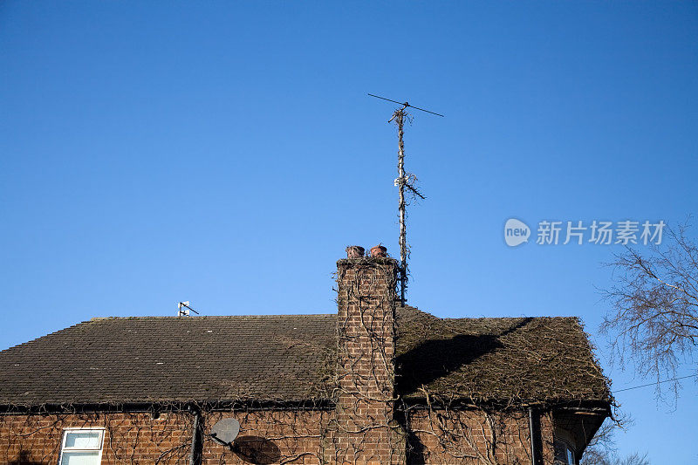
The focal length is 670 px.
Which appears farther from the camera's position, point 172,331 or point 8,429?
point 172,331

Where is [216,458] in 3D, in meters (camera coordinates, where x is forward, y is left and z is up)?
(14.23, 2.79, -4.77)

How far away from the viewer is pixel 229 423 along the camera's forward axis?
45.8ft

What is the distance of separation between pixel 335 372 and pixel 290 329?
12.9 feet

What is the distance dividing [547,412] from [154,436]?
27.5 feet

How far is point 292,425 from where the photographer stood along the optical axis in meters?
14.4

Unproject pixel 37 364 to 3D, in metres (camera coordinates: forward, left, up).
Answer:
(17.06, 7.89, -3.33)

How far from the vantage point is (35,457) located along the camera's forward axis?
48.0 feet

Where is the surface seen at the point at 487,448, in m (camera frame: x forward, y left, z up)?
(13.77, -2.82, -4.42)

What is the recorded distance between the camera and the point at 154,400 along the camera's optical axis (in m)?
14.7

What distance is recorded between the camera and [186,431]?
1451cm

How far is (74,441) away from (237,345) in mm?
4474

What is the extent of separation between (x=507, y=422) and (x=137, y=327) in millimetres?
10734

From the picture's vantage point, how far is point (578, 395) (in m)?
14.0

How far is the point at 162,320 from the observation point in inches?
774

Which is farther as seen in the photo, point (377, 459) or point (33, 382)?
point (33, 382)

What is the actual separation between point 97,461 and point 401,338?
7.61 meters

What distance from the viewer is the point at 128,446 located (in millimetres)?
14555

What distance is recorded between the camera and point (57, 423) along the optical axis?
1490 centimetres

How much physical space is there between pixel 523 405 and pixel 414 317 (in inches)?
205
